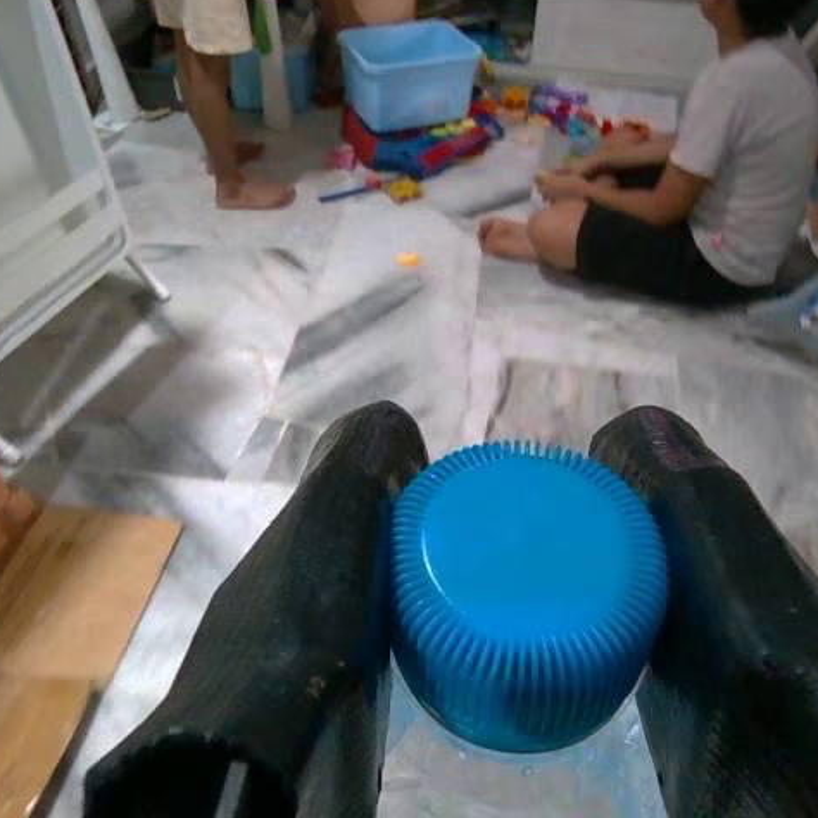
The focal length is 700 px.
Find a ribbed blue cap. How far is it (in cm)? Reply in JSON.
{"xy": [532, 566], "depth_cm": 6.7}
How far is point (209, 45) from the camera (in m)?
1.28
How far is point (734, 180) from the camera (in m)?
1.21
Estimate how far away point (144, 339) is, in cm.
124.3
